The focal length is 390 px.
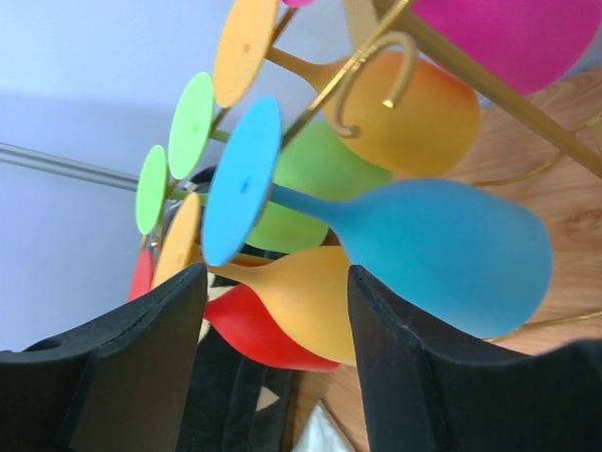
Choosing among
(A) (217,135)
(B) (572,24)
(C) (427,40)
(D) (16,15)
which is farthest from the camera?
(D) (16,15)

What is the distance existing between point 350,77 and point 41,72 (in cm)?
51.8

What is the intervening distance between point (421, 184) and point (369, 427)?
126mm

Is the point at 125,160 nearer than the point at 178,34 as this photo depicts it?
No

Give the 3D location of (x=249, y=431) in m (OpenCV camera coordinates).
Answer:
(-0.073, 0.289, 0.548)

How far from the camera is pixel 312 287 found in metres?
0.237

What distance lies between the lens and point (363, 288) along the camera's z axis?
0.118 m

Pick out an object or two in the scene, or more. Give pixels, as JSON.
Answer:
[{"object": "gold wine glass rack", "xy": [405, 70]}, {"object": "orange glass", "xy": [306, 297]}, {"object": "thin gold wire rack", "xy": [362, 22]}, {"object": "magenta glass", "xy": [517, 24]}, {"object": "blue wine glass", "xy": [447, 251]}, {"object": "red glass", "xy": [266, 342]}]

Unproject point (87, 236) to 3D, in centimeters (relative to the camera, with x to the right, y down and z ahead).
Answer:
(-45.5, 2.1, 81.9)

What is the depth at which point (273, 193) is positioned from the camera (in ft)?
0.564

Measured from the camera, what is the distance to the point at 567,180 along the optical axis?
1.242ft

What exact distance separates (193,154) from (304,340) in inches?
5.56

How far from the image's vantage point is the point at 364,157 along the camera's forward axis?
0.285m

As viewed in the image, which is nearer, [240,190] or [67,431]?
[67,431]

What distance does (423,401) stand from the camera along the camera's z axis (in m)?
0.066

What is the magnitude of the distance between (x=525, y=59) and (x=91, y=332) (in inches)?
9.87

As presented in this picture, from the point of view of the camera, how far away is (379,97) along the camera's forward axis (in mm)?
245

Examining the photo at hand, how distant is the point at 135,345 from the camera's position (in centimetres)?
8.1
